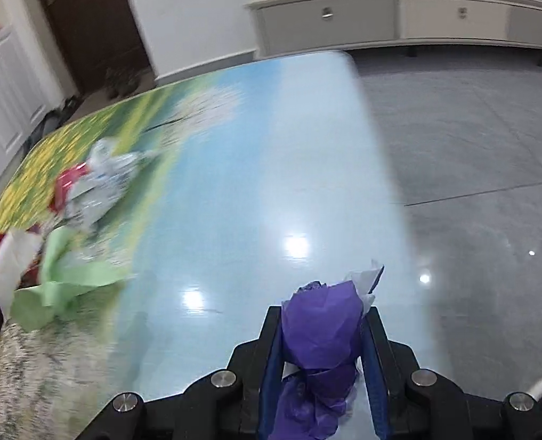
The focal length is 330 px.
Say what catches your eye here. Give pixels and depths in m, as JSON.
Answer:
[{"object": "purple wrapper", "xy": [321, 332], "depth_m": 0.092}]

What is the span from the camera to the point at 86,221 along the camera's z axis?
0.880 feet

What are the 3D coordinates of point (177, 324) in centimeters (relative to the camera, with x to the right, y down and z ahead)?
(-5.8, 6.2, 18.7)

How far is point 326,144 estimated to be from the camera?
10.51 inches

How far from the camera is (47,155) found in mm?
444

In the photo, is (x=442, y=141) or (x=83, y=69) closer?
(x=442, y=141)

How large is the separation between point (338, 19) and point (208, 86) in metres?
1.088

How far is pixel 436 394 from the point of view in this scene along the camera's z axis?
2.40 inches

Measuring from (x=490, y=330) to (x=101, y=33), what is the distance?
2.526 m

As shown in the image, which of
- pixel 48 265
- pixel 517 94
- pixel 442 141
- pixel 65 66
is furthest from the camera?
pixel 65 66

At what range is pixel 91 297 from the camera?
0.219 meters

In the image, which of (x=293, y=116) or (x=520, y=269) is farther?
(x=520, y=269)

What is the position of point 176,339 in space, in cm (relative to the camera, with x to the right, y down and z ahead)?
(-5.8, 6.9, 18.1)

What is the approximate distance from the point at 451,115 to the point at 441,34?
54.4 centimetres

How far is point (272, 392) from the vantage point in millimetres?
75

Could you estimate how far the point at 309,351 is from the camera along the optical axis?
91 mm

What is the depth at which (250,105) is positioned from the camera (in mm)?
345

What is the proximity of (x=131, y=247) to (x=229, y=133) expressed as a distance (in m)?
0.145
